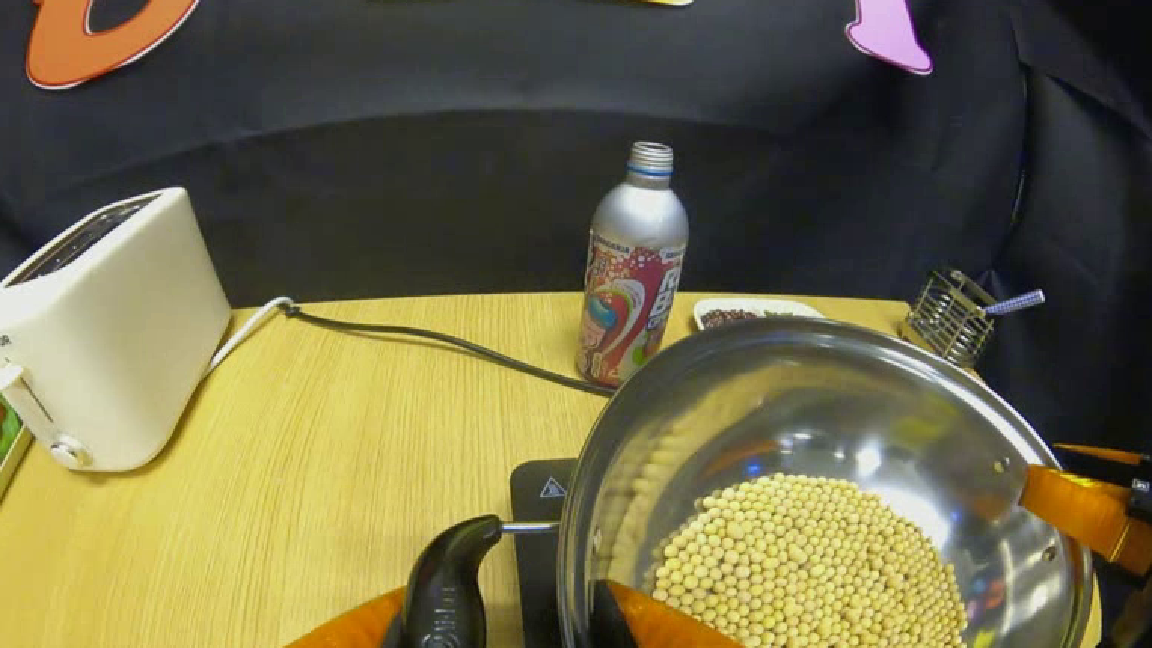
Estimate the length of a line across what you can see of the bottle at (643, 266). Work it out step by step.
Real span ≈ 5.6 cm
Edges: (587, 259), (680, 271)
Span in the image = √((680 - 587)² + (271 - 259)²) = 94 px
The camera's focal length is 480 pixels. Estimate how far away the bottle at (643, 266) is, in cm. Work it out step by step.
Distance from the camera = focal length × real span / span in the image = 480 × 5.6 / 94 = 28.6 cm
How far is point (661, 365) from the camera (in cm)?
17.3
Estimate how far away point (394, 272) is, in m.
0.534
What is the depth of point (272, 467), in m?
0.273
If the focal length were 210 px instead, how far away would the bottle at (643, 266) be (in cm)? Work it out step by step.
Distance from the camera = focal length × real span / span in the image = 210 × 5.6 / 94 = 12.5 cm
